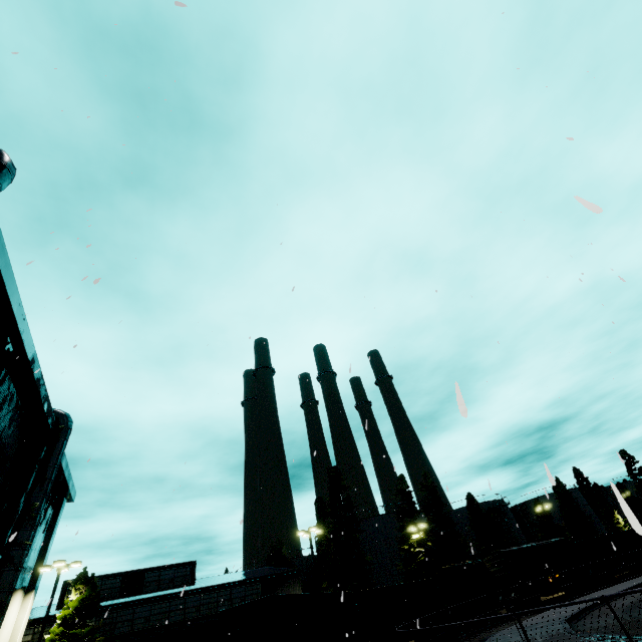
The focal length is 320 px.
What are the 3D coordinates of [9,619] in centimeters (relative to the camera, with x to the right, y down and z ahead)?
(-1995, 1912, 2056)

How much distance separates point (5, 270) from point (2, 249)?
90cm

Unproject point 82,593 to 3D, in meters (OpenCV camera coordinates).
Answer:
(-17.78, 20.32, 23.95)

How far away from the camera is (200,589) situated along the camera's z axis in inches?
1123

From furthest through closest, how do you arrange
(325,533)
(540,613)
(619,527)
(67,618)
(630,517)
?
(619,527)
(325,533)
(540,613)
(67,618)
(630,517)

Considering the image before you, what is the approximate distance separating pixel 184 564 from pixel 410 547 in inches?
1028

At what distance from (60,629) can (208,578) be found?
1878cm

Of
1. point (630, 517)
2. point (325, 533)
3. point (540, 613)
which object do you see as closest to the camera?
point (630, 517)

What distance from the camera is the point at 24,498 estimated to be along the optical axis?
19.0 meters

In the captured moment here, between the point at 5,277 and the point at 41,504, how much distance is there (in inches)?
516

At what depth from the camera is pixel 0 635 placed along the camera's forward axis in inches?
770

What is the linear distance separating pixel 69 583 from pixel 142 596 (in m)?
6.49

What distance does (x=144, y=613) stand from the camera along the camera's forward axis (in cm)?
2648

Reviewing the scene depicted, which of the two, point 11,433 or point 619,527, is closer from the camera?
point 11,433

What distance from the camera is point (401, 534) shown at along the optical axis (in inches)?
1802

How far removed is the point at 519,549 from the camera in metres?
34.2

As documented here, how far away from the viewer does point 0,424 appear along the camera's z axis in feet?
53.3

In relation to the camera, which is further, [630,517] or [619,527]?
[619,527]

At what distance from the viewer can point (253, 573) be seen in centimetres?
3500

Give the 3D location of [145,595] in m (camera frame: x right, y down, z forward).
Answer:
(-15.62, 24.48, 28.64)

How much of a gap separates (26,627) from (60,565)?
6.13 metres

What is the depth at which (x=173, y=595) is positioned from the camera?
27703mm

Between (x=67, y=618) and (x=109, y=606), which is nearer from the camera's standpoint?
(x=67, y=618)
